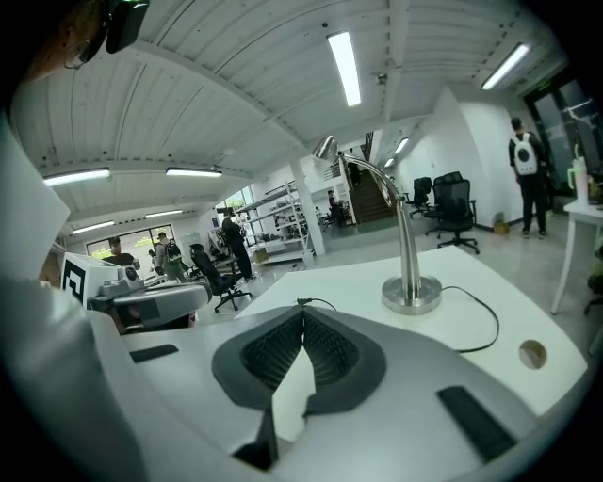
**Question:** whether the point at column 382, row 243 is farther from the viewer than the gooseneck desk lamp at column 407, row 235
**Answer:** Yes

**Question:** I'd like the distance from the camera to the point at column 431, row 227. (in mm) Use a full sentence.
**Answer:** Along the camera's viewing axis, the point at column 431, row 227 is 2638 mm out.

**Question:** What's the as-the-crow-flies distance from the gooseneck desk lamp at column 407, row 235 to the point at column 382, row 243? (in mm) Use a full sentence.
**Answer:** The actual distance between the gooseneck desk lamp at column 407, row 235 and the point at column 382, row 243 is close to 3173 mm.

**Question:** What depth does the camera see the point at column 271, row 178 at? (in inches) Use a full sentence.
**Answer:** Looking through the camera, the point at column 271, row 178 is about 188.4 in away.

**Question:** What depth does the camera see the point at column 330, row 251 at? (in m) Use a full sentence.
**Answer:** From where the picture was taken, the point at column 330, row 251 is about 3.648 m away.

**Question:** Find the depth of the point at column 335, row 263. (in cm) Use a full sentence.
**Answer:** The point at column 335, row 263 sits 277.7 cm from the camera.

